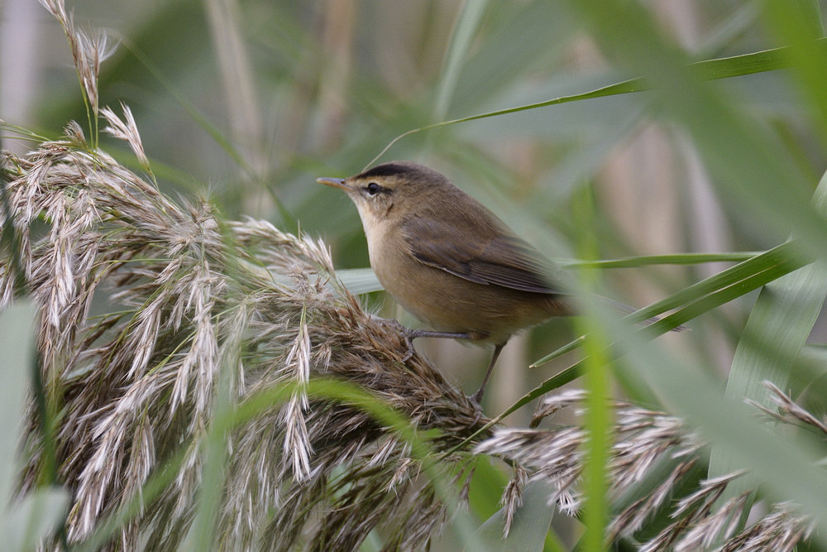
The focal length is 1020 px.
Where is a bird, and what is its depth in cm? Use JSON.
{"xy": [451, 257], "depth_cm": 34.8}
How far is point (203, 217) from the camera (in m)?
0.25
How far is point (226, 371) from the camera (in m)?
0.22
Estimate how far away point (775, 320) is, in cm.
23.2
